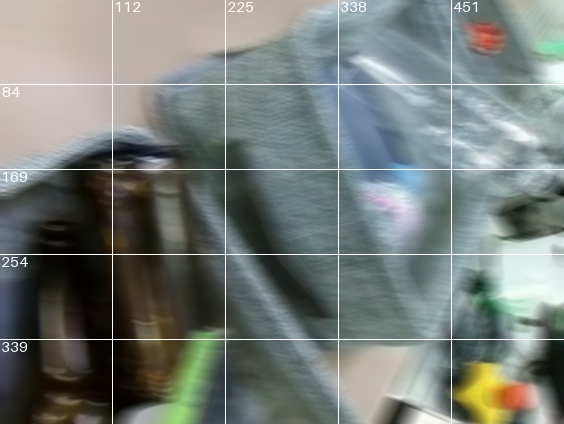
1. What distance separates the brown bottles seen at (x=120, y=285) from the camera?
22.9cm
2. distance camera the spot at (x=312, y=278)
34.5cm
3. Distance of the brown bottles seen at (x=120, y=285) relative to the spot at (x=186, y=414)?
13.0cm
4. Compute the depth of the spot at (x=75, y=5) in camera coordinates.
33.7cm
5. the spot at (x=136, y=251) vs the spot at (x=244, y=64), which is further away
the spot at (x=244, y=64)
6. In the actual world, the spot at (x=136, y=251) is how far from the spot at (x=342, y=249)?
13.7cm
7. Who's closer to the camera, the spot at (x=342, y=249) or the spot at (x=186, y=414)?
the spot at (x=186, y=414)
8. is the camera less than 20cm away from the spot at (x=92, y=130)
no
